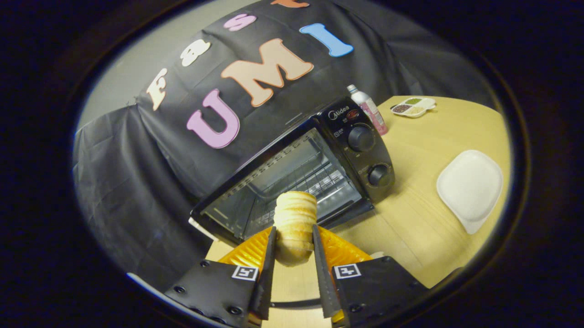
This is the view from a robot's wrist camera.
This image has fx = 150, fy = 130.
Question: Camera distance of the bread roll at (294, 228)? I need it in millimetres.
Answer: around 128 millimetres

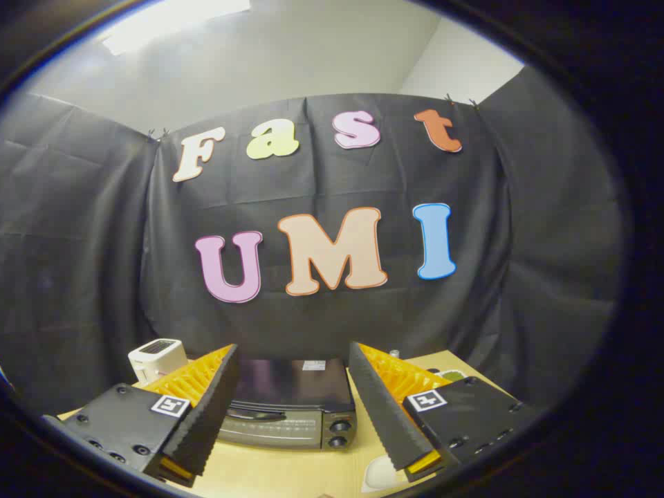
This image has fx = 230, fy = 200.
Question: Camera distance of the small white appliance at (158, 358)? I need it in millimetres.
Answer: around 436 millimetres

